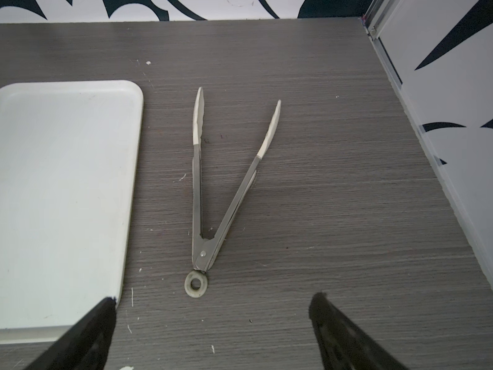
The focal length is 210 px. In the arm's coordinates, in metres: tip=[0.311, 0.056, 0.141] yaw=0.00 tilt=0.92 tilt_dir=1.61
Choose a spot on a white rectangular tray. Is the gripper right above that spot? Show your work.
White rectangular tray: at (32, 212)
Going straight down, the gripper lands at: (219, 300)
Offset right in the picture ≈ -0.218 m
Offset up in the picture ≈ 0.089 m
Picture right, in the arm's axes = (cos(yaw), sin(yaw)) = (cos(0.00), sin(0.00)) = (1.000, 0.000)
Picture up, in the arm's axes = (-sin(yaw), cos(yaw)) = (0.000, 1.000)
Move = offset right × picture right + offset up × picture up = -0.218 × (1.000, 0.000) + 0.089 × (0.000, 1.000) = (-0.218, 0.089) m
Target = tip + move = (0.311, 0.056) + (-0.218, 0.089) = (0.093, 0.145) m
Distance to move = √((-0.218)² + 0.089²) = 0.235 m
Lined up (within 0.02 m)? 0.235 ≥ 0.02, so no
